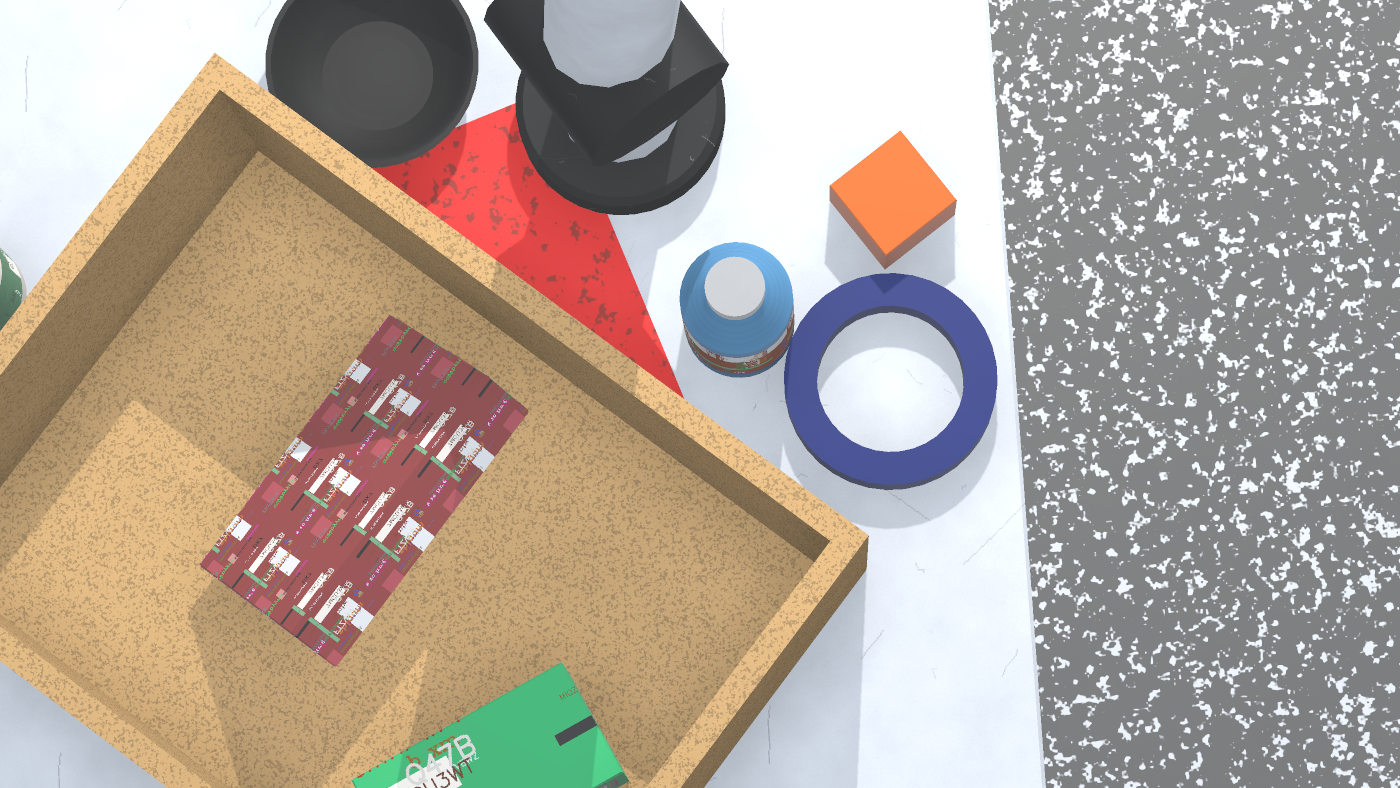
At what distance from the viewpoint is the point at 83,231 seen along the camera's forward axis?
2.46m

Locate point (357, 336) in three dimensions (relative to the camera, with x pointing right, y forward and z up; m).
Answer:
(-0.179, 2.618, 0.030)

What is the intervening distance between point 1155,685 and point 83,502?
86.9 centimetres

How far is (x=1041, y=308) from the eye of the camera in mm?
3247

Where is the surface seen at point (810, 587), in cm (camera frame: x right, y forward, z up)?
(5.3, 242.6, -9.3)

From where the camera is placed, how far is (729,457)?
2.44 meters

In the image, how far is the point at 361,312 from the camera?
261.9 centimetres

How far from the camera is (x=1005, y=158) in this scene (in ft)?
10.70

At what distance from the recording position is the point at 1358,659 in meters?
3.21

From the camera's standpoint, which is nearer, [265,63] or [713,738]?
[713,738]

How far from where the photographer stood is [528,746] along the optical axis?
2507mm

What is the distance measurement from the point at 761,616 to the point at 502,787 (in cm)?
17.7

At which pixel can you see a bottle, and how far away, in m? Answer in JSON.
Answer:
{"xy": [737, 309], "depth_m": 2.490}

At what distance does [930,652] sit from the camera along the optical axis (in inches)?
102.00

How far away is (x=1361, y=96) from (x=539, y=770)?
0.99 m

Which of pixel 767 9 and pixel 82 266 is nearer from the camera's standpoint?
pixel 82 266

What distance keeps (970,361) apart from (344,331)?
0.33 m
